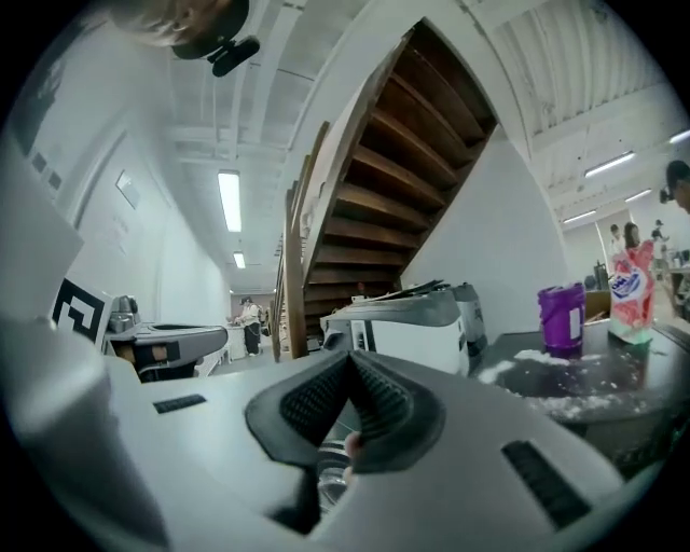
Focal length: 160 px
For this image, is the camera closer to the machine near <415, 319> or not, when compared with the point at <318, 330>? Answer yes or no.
Yes
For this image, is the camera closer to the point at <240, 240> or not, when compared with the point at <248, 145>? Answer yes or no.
No
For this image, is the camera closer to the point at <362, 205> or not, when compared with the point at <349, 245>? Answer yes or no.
Yes
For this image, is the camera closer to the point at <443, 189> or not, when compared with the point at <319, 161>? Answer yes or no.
No
